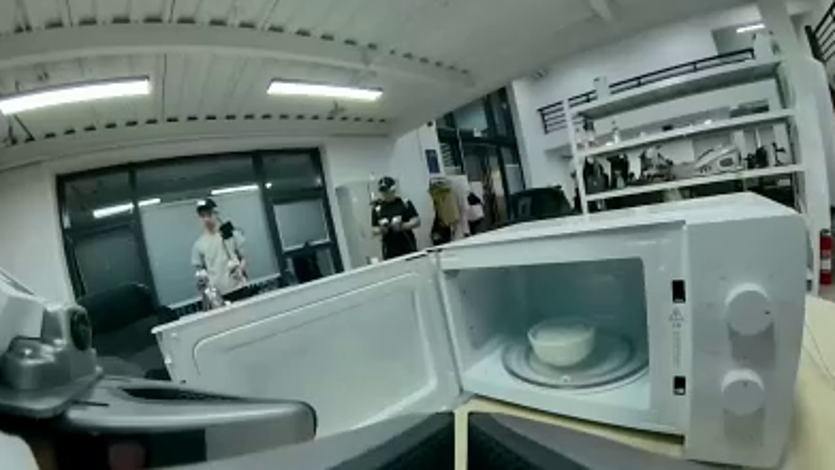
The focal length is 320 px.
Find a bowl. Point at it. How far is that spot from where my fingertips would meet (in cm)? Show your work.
Where the fingertips would meet: pixel (444, 409), depth ≈ 10.7 cm
Bowl: pixel (560, 345), depth ≈ 44.3 cm
Forward = object depth - fingertip depth = 44.3 - 10.7 = 33.6 cm
Right of the fingertips ≈ 14.4 cm
Down from the fingertips ≈ 7.3 cm
Distance = √(forward² + right² + down²) = √(33.6² + 14.4² + 7.3²) = 37.3 cm
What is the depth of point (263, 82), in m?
2.809
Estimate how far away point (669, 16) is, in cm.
237.9
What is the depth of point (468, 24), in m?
2.715
